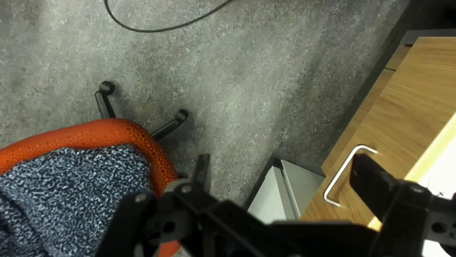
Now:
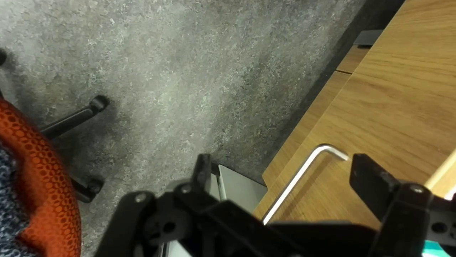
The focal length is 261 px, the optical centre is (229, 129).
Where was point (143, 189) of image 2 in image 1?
[218, 182]
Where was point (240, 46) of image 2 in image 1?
[292, 56]
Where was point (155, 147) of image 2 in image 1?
[226, 147]
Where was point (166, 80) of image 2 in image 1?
[232, 92]
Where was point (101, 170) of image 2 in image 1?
[185, 168]
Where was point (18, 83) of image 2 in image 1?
[123, 105]
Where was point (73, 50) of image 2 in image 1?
[160, 76]
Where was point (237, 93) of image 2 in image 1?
[293, 96]
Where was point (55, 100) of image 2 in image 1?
[149, 116]
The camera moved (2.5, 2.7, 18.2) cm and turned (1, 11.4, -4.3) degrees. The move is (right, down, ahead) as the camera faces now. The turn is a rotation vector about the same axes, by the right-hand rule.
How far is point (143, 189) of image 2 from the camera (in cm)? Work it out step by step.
Same point in image 1: (218, 182)
Lens distortion: small
Without the rotation = (218, 182) rotated by (-1, -11.4, 4.3) degrees = (160, 185)
Disparity in x = 160 - 143 = 17 px
Pixels from centre = 160 - 229 = -69 px
Depth = (focal length × move right - pixels from centre × move ahead) / disparity = (261 × 2.5 - (-69) × 18.2) / 17 = (652.5 - (-1255.8)) / 17 = 1908.3 / 17 = 112.3 cm
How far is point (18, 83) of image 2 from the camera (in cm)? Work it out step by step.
Same point in image 1: (123, 105)
Lens distortion: small
Without the rotation = (123, 105) rotated by (-1, -11.4, 4.3) degrees = (59, 96)
Disparity in x = 59 - 18 = 41 px
Pixels from centre = 59 - 229 = -170 px
Depth = (focal length × move right - pixels from centre × move ahead) / disparity = (261 × 2.5 - (-170) × 18.2) / 41 = (652.5 - (-3094)) / 41 = 3746.5 / 41 = 91.4 cm
